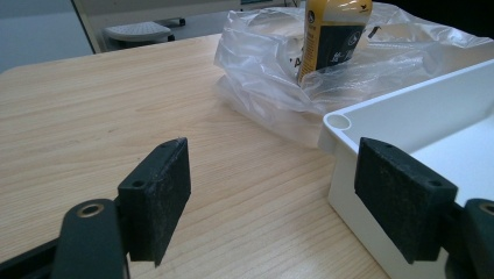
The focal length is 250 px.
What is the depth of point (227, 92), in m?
0.276
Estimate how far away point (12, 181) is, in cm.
22.7
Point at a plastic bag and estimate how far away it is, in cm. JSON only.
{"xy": [410, 49], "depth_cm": 20.8}
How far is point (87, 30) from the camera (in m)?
1.188
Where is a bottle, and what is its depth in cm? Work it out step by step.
Location: (337, 18)
Edges: (304, 38), (355, 44)
Apparent span = √((355 − 304)² + (44 − 38)²) = 51 px
True span ≈ 4.8 cm
Depth = focal length × true span ÷ apparent span = 250 × 4.8 ÷ 51 = 23.5 cm
